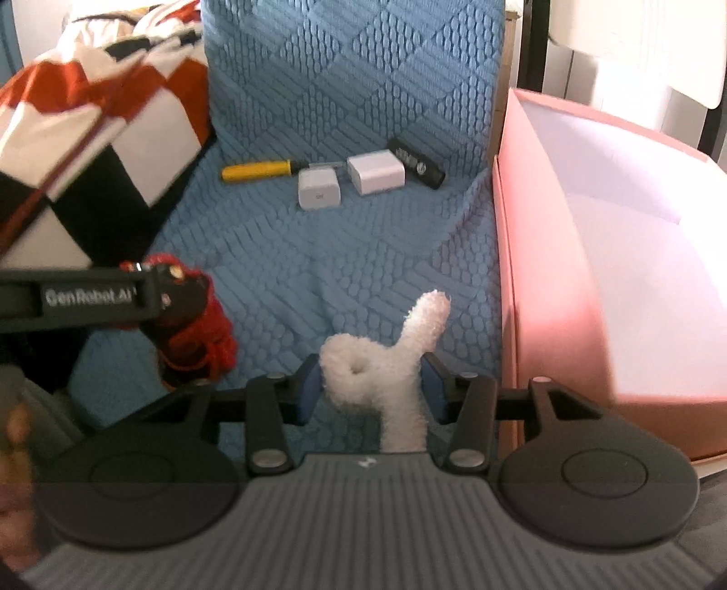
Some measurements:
What's the z-distance of the point at [248, 201] from the camera?
Answer: 0.354 meters.
What distance separates the point at [225, 15] from the camera?
Answer: 0.262 meters.
Is the point at [470, 77] out past 0.6 meters from the camera?
Answer: No.
Give the 3D distance separating the point at [168, 126] and the point at [248, 201].
Answer: 0.140 meters.
Please estimate how far the point at [390, 134] lies from the point at [470, 77].
Answer: 0.108 meters.
Tell me the distance from the viewpoint to the point at [168, 126].
Answer: 0.309 meters.
How far from the camera would you say the point at [344, 173] is?
Answer: 0.372 meters.
please estimate depth for the point at [303, 120]
Answer: 0.342 meters.
